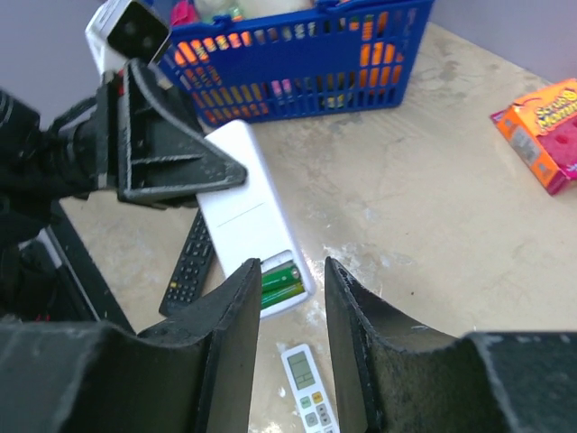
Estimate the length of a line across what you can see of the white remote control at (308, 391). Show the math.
Physical span ≈ 3.4 cm
Edges: (294, 397), (323, 387)
Apparent span = √((323 - 294)² + (397 - 387)²) = 31 px
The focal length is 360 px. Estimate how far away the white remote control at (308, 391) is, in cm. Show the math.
Distance = focal length · physical span / apparent span = 360 · 3.4 / 31 = 39.5 cm
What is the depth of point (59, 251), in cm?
55.4
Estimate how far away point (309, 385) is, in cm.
39.5
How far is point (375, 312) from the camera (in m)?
0.087
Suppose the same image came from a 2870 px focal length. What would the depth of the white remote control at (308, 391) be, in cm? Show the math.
Distance = focal length · physical span / apparent span = 2870 · 3.4 / 31 = 314.8 cm
